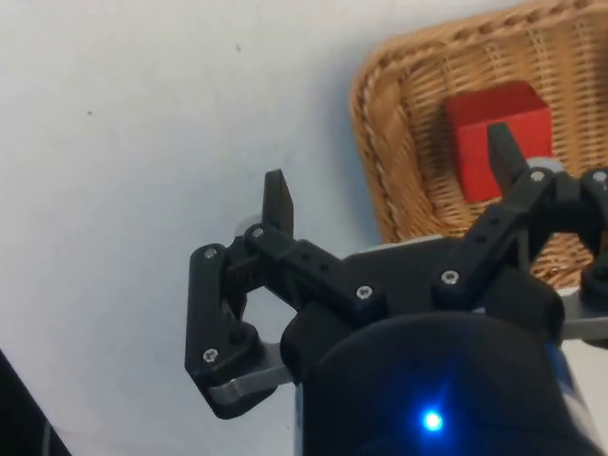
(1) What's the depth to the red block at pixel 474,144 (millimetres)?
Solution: Approx. 325 millimetres.
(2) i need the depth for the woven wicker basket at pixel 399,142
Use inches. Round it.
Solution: Approx. 15 inches.
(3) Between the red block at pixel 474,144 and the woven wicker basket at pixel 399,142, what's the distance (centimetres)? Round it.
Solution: Approx. 6 centimetres.
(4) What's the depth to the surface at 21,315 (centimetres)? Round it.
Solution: Approx. 51 centimetres.
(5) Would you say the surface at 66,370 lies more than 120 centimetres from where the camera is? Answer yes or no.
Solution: No.
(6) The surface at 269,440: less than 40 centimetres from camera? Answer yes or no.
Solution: No.
